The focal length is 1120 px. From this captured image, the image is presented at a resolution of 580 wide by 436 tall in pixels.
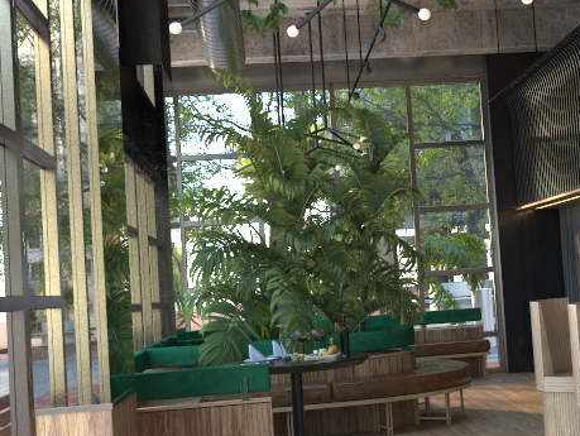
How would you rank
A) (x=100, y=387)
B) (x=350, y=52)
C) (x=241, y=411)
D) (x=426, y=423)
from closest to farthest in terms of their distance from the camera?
1. (x=100, y=387)
2. (x=241, y=411)
3. (x=426, y=423)
4. (x=350, y=52)

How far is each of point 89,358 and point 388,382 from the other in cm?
394

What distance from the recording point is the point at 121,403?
614cm

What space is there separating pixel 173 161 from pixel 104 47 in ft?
14.1

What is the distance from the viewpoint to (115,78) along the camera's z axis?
6.70 meters

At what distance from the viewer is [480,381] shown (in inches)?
517

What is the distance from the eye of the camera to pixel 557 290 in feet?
45.5

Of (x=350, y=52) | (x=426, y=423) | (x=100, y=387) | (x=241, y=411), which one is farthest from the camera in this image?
(x=350, y=52)

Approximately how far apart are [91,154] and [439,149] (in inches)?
348

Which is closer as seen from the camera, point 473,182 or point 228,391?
point 228,391

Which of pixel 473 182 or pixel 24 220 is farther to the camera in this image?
pixel 473 182

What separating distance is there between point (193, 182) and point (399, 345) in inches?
197

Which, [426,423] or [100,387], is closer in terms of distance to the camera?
[100,387]

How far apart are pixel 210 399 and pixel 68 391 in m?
3.45

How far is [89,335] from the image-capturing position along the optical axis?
19.0 ft

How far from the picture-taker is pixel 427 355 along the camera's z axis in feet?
43.9

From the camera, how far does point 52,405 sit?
5.76 metres

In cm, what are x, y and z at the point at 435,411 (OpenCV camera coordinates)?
(138, 184, 1062)

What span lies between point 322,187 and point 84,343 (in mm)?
4835

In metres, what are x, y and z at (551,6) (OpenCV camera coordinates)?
(3.17, -2.57, 13.37)

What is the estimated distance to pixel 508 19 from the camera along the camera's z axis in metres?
13.4

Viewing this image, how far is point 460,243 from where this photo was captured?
46.3 ft

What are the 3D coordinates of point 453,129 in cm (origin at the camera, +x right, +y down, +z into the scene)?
(208, -113, 1420)
